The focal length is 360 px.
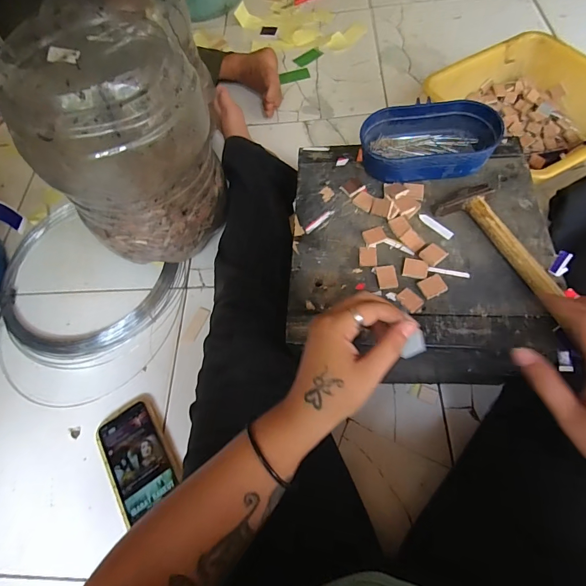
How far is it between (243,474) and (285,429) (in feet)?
0.161

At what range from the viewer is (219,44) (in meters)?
0.894

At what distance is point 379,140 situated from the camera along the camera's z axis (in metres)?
0.455

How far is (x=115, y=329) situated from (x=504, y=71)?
2.820 feet

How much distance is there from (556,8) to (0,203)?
51.26 inches

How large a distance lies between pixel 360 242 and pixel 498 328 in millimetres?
162

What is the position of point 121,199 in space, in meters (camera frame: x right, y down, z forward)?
(-0.221, -0.121, 0.454)

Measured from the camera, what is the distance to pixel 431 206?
424 millimetres

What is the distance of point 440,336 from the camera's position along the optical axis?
362 millimetres

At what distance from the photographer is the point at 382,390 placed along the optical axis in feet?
1.781

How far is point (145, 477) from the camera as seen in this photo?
513 millimetres

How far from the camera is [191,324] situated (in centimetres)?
61.5

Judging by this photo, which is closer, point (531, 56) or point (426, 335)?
point (426, 335)

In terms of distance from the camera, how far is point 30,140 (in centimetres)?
39.2

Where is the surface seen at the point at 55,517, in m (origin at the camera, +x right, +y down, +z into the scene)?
(-0.325, 0.302, 0.521)

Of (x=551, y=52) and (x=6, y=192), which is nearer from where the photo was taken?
(x=551, y=52)

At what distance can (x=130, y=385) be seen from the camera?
0.576m

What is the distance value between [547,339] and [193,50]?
2.304ft

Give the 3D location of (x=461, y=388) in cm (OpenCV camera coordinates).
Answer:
(24.0, 13.3, 53.7)

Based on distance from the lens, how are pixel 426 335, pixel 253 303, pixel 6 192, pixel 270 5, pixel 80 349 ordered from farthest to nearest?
pixel 270 5 > pixel 6 192 > pixel 80 349 > pixel 253 303 > pixel 426 335

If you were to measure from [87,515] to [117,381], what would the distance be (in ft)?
0.567

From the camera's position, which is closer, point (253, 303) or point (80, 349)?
point (253, 303)

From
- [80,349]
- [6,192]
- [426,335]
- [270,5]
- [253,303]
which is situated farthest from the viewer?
[270,5]
